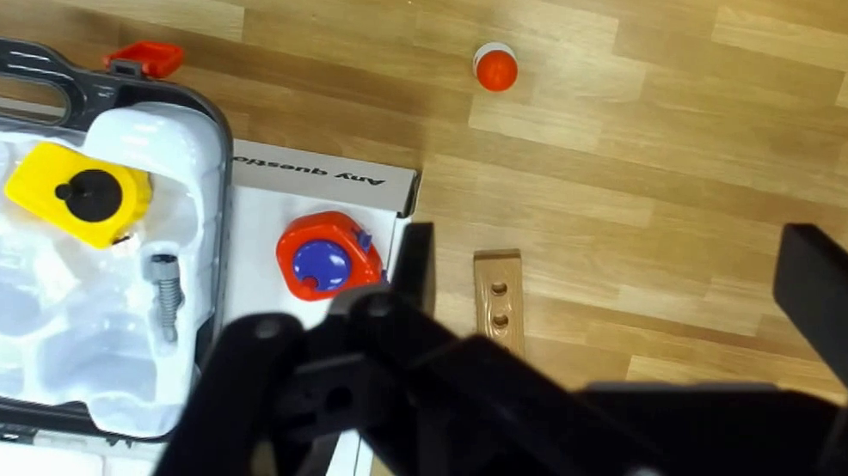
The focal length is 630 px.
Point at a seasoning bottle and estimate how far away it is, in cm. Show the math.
Location: (496, 66)
Edge pixels: (473, 67), (518, 67)
Size in pixels = 518 - 473 = 45 px
True size ~ 3.1 cm
Distance = focal length * true size / size in pixels = 630 * 3.1 / 45 = 43.4 cm
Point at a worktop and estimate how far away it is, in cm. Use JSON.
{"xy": [707, 133], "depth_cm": 51.5}
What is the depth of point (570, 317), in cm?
56.0
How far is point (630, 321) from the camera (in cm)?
56.3
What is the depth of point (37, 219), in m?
0.385
